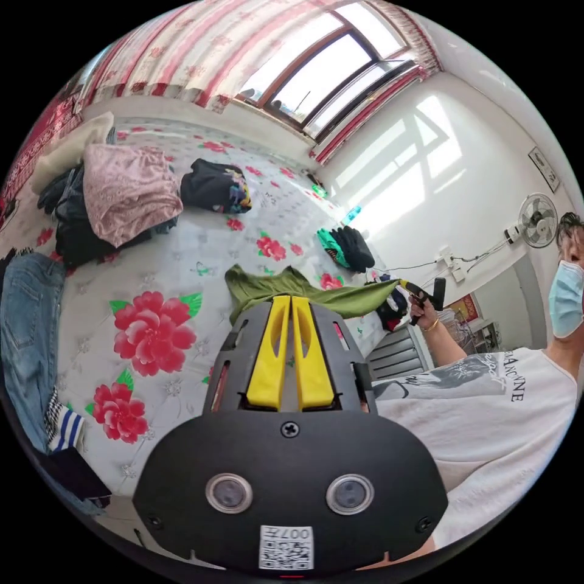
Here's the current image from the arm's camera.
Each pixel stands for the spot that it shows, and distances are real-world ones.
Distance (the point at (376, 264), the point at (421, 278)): 0.4 m
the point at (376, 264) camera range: 1.4 m
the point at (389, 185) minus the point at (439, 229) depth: 0.2 m
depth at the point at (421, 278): 1.3 m
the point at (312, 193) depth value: 1.5 m
